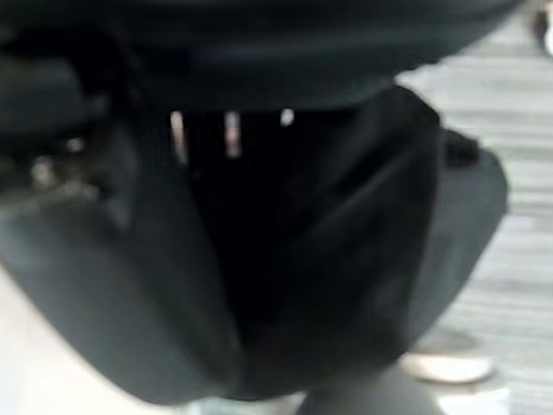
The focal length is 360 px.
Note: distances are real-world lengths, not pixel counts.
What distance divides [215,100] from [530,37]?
79.2cm

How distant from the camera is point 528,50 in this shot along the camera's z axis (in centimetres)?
65.0

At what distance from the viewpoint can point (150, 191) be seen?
0.223 feet

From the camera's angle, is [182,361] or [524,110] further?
[524,110]

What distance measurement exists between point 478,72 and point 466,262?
676 millimetres

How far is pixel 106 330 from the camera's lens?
3.12 inches

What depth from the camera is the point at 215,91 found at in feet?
0.21

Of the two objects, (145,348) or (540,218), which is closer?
(145,348)

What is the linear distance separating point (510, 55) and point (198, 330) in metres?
0.77

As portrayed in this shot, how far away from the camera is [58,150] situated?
5.9 centimetres

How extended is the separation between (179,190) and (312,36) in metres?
0.04

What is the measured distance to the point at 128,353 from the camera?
0.282ft

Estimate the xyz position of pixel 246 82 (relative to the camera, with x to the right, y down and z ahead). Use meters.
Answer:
(-0.005, -0.022, 0.062)

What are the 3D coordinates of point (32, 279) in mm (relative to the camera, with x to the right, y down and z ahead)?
(-47, 14, 67)

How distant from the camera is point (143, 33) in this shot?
5.1cm

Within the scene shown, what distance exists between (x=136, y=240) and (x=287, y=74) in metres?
0.04

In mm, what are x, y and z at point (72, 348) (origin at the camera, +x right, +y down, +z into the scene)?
(-49, 33, 84)

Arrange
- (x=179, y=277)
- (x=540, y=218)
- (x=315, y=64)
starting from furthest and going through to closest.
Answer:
(x=540, y=218) → (x=179, y=277) → (x=315, y=64)

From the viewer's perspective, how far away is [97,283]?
71 millimetres

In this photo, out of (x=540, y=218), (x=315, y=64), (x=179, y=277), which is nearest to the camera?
(x=315, y=64)

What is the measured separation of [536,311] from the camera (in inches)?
25.30

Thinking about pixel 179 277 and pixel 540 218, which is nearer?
pixel 179 277
